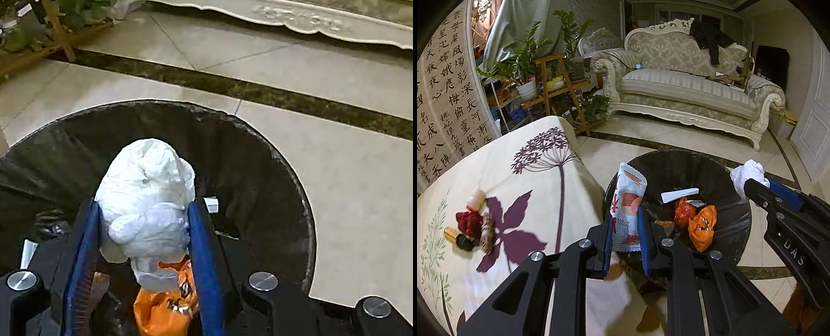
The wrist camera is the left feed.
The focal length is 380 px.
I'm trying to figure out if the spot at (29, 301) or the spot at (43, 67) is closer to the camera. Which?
That would be the spot at (29, 301).
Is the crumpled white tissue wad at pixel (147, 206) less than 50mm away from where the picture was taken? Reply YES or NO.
NO
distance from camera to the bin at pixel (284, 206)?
Close to 278mm.
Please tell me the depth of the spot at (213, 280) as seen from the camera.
I'd say 86mm.
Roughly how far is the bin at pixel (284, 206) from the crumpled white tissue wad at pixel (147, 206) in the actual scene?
Around 182mm.
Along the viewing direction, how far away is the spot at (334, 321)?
About 75mm.
